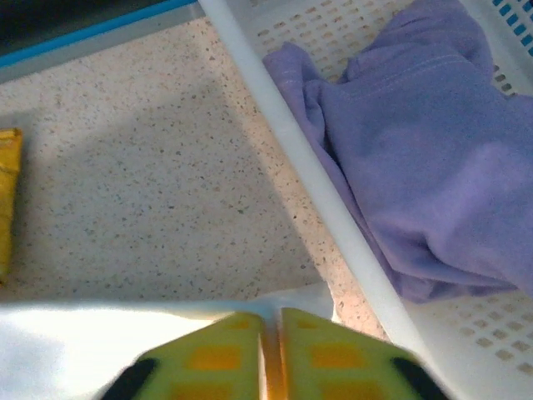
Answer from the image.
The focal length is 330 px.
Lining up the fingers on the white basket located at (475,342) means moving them 12.0 cm to the right and 8.5 cm down.
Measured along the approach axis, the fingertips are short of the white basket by 6.7 cm.
